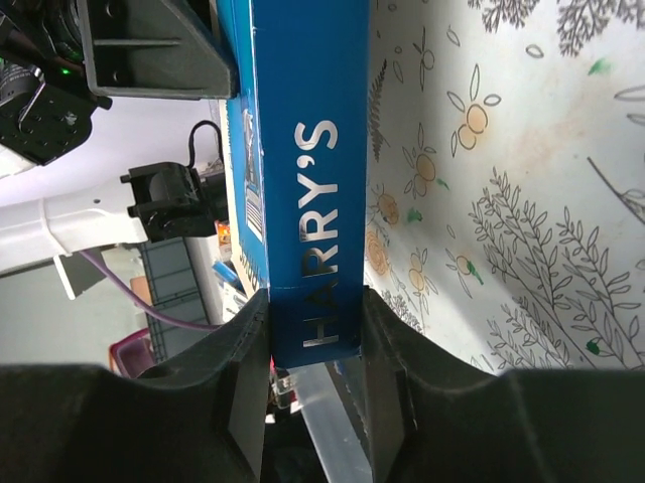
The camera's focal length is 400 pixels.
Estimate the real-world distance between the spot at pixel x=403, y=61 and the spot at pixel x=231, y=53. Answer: roughly 7.1 centimetres
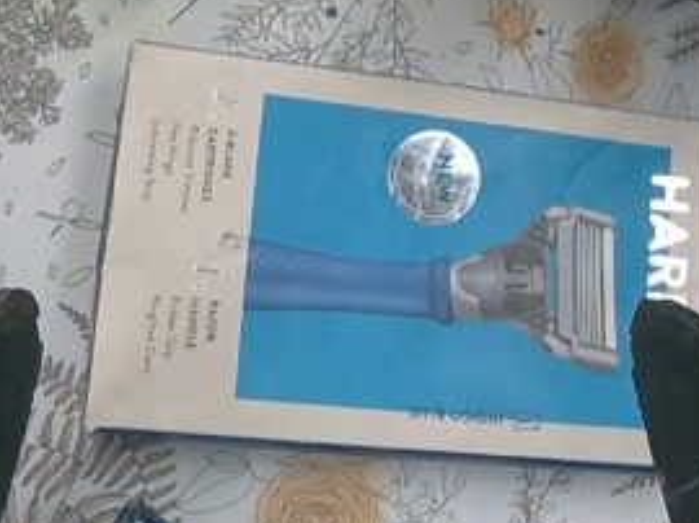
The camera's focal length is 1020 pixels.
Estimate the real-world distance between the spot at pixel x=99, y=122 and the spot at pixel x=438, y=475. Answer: roughly 15.9 centimetres
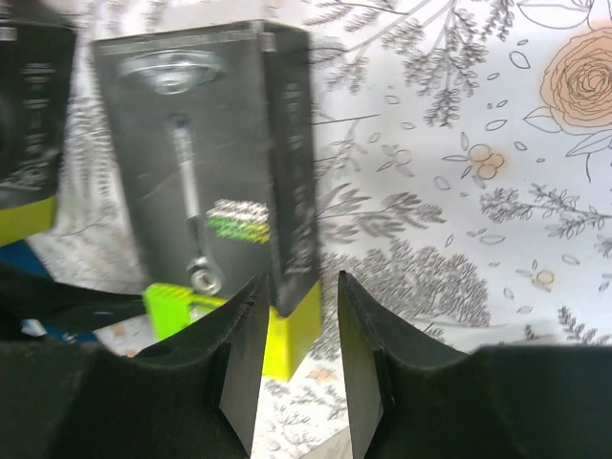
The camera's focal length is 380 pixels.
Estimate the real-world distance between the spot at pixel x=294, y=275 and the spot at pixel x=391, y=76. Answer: roughly 11.1 centimetres
